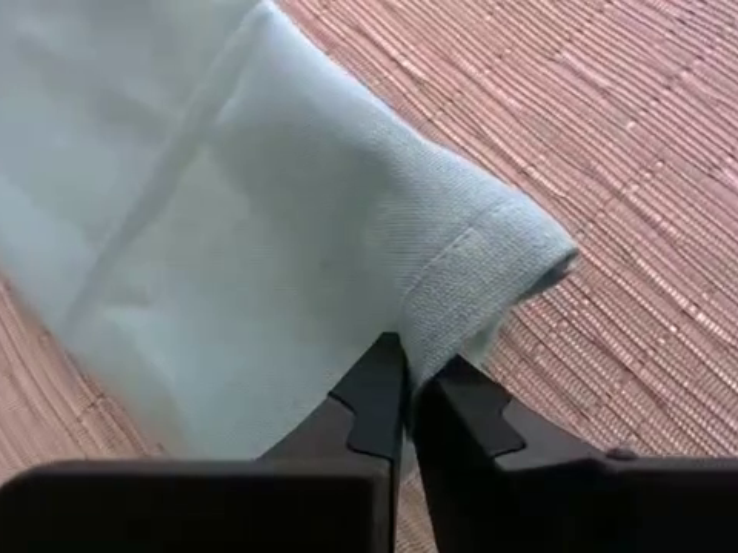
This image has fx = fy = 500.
Q1. Before approaching the cloth at <226, 223>, how far must I move horizontally and vertically to be lined up? [cm]
A1. 6.0 centimetres left, 1.4 centimetres up.

Q2. what's the forward distance to the cloth at <226, 223> from the fingertips along the approach axis
[cm]
A2. 6.7 centimetres.

